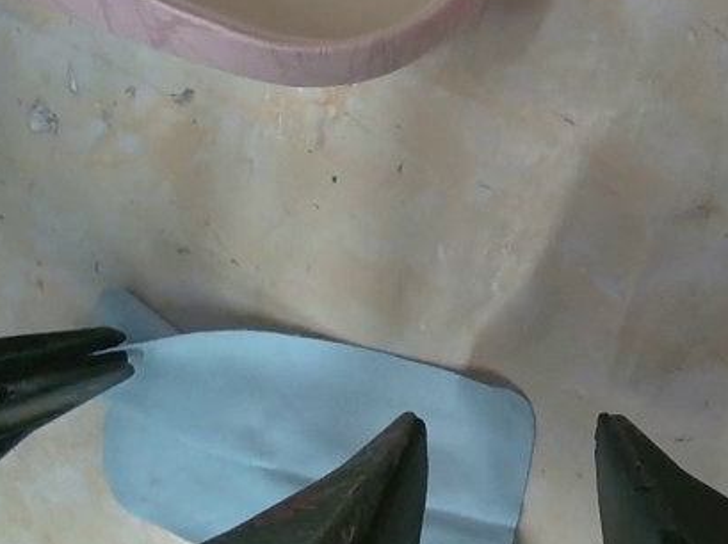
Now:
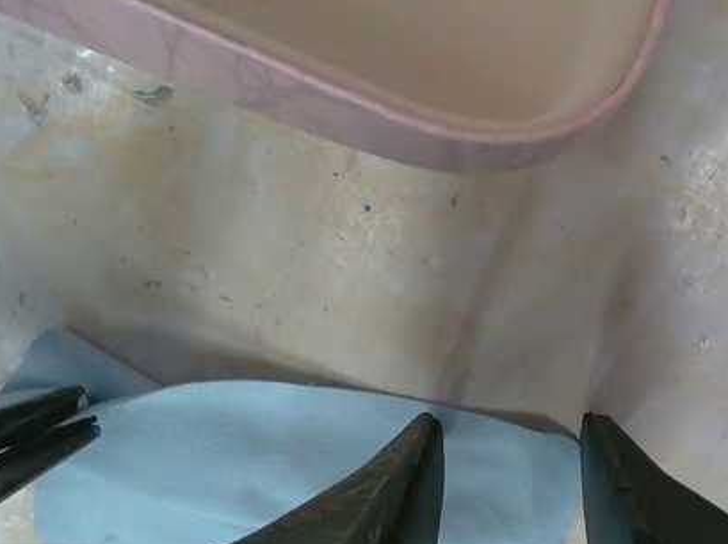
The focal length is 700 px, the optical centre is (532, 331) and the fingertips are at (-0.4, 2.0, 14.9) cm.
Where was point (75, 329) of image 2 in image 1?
[130, 290]
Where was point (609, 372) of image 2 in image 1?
[545, 326]
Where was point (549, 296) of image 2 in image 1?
[484, 252]
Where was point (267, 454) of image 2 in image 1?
[264, 397]
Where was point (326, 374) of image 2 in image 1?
[309, 326]
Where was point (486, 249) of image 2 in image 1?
[429, 211]
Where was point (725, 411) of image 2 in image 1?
[656, 368]
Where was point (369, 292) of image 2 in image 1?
[340, 253]
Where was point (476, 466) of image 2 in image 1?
[436, 418]
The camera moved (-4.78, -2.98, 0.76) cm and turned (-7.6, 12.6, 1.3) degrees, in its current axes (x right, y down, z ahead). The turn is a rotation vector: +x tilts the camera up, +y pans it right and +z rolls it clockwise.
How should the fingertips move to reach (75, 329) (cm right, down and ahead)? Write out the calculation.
Same point in image 1: (130, 290)
Lens distortion: small
Corrected for the turn = (130, 290) rotated by (7.6, -12.6, -1.3) degrees = (-121, 192)
Disparity in x = -121 − 75 = -196 px
Pixels from centre = -121 − 532 = -653 px
Depth = (focal length × move right − pixels from centre × move ahead) ÷ disparity = (700 × (-4.78) − (-653) × 0.76) ÷ (-196) = (-3346 − (-496.28)) ÷ (-196) = -2849.72 ÷ (-196) = 14.5 cm
Right of the camera = (x − centre x) × depth ÷ focal length = (75 − 532) × 14.5 ÷ 700 = -9.5 cm
Down from the camera = (y − centre y) × depth ÷ focal length = (329 − 331) × 14.5 ÷ 700 = 0.0 cm
From the fingertips = (right, down, depth) − fingertips = (-9.5, 0.0, 14.5) − (-0.4, 2.0, 14.9) = (-9.1, -2.0, -0.4) cm
Would the fingertips close on that exact spot? no
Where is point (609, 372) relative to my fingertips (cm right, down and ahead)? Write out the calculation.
Same point in image 1: (545, 326)
Lens distortion: small
Corrected for the turn = (545, 326) rotated by (7.6, -12.6, -1.3) degrees = (387, 233)
Disparity in x = 387 − 609 = -222 px
Pixels from centre = 387 − 532 = -145 px
Depth = (focal length × move right − pixels from centre × move ahead) ÷ disparity = (700 × (-4.78) − (-145) × 0.76) ÷ (-222) = (-3346 − (-110.2)) ÷ (-222) = -3235.8 ÷ (-222) = 14.6 cm
Right of the camera = (x − centre x) × depth ÷ focal length = (609 − 532) × 14.6 ÷ 700 = 1.6 cm
Down from the camera = (y − centre y) × depth ÷ focal length = (372 − 331) × 14.6 ÷ 700 = 0.9 cm
From the fingertips = (right, down, depth) − fingertips = (1.6, 0.9, 14.6) − (-0.4, 2.0, 14.9) = (2.0, -1.1, -0.3) cm
Would the fingertips close on that exact spot? maybe
